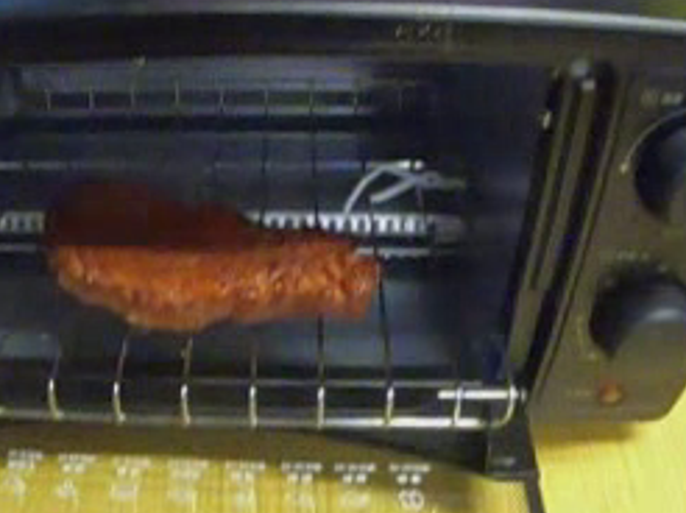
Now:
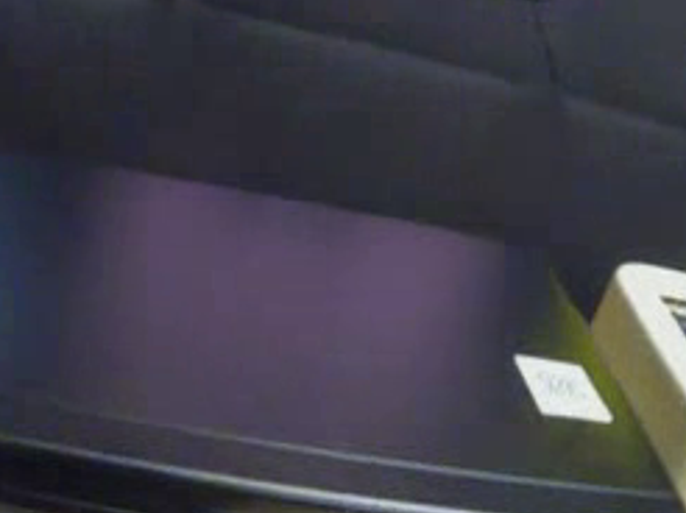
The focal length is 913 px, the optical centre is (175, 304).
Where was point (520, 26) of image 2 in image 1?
out of view
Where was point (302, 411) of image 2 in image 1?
out of view
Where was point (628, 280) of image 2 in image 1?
out of view
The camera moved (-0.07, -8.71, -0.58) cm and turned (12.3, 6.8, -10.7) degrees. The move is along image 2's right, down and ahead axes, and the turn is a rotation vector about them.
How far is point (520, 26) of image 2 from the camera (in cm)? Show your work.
In image 1: out of view, so can't triangulate
Estimated depth ≈ 70.7 cm
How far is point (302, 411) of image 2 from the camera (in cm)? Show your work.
In image 1: out of view, so can't triangulate
Estimated depth ≈ 27.2 cm
